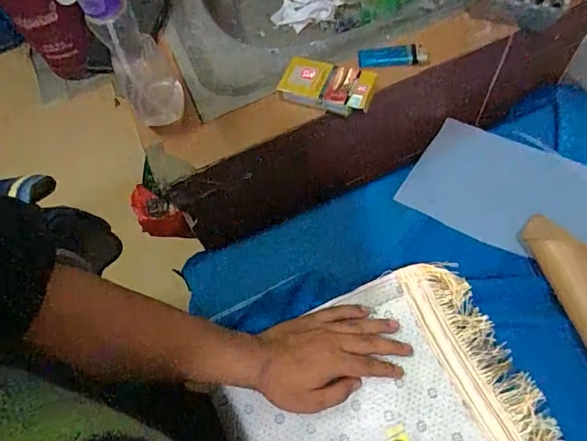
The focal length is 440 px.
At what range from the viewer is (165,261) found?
879 millimetres

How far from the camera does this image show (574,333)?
468 mm

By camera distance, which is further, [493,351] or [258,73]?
[258,73]

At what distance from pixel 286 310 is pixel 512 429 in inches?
10.39

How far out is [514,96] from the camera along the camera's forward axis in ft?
2.11

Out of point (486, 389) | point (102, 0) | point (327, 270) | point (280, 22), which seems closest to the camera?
point (102, 0)

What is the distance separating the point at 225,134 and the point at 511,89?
425 millimetres

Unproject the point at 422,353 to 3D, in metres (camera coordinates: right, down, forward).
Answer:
(0.142, 0.147, 0.478)

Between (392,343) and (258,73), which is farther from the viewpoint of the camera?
(258,73)

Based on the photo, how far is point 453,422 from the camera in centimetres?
44.8

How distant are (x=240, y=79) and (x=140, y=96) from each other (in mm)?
129

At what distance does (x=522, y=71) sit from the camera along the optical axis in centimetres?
60.7

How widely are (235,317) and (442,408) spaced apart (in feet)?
0.82

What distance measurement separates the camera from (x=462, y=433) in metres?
0.44

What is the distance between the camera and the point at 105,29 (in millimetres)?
416

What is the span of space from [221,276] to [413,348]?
0.25 m

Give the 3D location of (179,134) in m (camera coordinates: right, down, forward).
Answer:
(-0.134, -0.101, 0.511)

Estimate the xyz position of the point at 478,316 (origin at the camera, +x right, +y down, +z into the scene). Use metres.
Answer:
(0.203, 0.106, 0.478)

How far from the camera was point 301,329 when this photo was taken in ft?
1.56

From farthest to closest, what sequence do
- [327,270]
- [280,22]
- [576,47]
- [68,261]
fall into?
[280,22]
[576,47]
[327,270]
[68,261]

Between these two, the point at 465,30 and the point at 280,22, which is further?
the point at 280,22

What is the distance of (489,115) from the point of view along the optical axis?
668 millimetres

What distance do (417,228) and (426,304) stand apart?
0.10 meters
